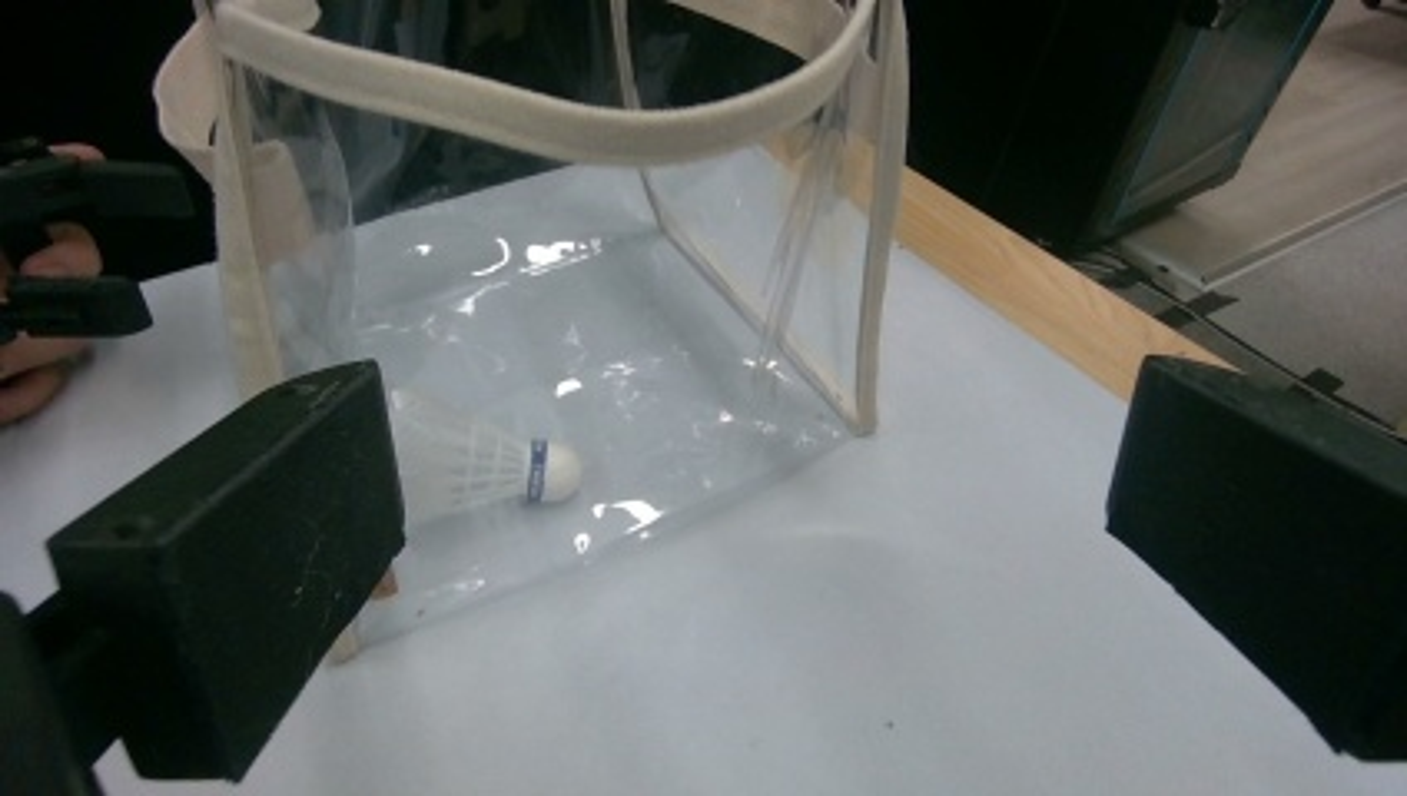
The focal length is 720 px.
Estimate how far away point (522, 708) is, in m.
0.26
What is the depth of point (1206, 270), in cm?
158.3
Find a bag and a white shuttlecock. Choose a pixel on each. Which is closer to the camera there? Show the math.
Bag: at (559, 194), depth ≈ 49.7 cm
White shuttlecock: at (466, 465), depth ≈ 30.1 cm
Depths: 30.1 < 49.7
Closer: white shuttlecock
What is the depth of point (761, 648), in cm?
27.0
